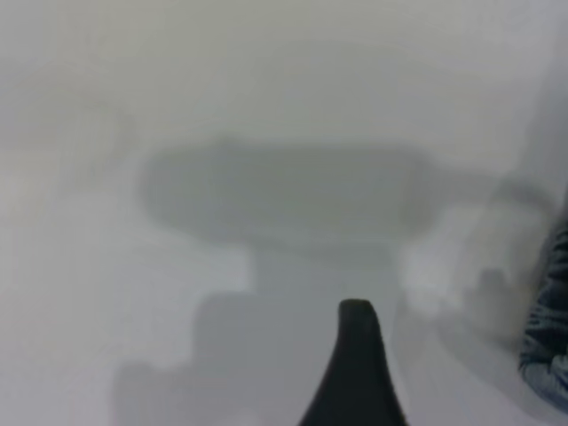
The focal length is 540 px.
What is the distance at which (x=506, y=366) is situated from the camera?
0.667 ft

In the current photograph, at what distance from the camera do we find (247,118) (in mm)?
204

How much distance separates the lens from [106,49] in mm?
202

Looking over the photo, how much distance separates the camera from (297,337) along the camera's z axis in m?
0.201

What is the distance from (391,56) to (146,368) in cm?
14.7

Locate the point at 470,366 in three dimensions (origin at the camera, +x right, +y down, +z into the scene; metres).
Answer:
(0.067, 0.054, 0.203)

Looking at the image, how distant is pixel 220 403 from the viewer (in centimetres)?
19.8

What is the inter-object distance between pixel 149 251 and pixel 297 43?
9.6 centimetres

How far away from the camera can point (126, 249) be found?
0.652 feet

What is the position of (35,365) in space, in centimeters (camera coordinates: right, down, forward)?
(-9.0, 5.2, 19.5)

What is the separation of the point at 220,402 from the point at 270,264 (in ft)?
0.174

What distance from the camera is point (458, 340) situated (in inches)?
7.98

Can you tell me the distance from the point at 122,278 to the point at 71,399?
0.046 metres

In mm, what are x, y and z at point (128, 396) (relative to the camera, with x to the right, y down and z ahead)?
(-58, 63, 196)

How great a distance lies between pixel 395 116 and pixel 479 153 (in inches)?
1.36

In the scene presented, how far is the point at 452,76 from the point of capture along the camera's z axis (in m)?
0.208

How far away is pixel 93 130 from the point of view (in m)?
0.200

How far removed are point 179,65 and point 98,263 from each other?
7.9 cm
